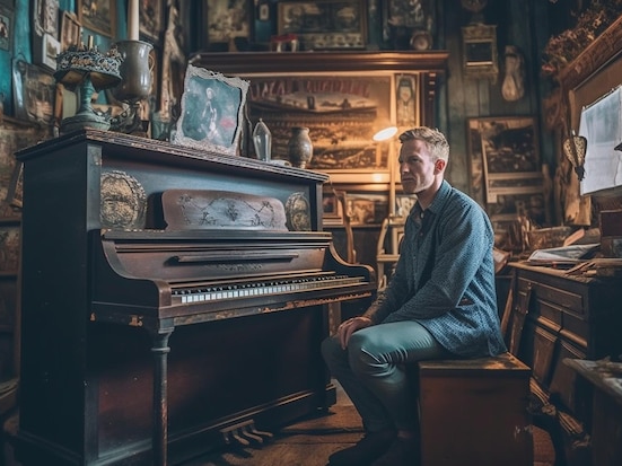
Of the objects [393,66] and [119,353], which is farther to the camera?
[393,66]

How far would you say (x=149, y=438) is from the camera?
2580mm

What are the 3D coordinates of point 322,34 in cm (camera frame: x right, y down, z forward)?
(12, -218, 579)

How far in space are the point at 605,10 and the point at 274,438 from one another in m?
3.71

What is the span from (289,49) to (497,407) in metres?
4.45

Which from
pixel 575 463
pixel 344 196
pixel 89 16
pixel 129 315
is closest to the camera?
pixel 129 315

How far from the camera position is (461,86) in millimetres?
5859

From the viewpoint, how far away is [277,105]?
567 centimetres

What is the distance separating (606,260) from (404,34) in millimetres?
3933

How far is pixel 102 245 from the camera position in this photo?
2.23 m

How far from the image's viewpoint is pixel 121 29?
4646 mm

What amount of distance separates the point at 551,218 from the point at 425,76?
2.00 metres

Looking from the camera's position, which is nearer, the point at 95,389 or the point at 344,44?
the point at 95,389

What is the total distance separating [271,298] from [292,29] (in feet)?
13.5

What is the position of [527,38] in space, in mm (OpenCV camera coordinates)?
(2361, -2117, 5805)

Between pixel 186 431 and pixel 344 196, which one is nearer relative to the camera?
pixel 186 431

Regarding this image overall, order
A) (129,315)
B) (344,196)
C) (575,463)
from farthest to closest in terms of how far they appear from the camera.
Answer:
(344,196) > (575,463) > (129,315)

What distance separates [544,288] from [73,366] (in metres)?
2.84

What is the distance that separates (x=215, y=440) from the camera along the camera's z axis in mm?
2856

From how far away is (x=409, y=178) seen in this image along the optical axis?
2.75 metres

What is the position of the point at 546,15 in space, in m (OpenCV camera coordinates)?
(2.54, -2.35, 5.74)

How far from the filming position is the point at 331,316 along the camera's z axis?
4650 mm

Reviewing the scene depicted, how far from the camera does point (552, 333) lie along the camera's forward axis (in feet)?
10.9
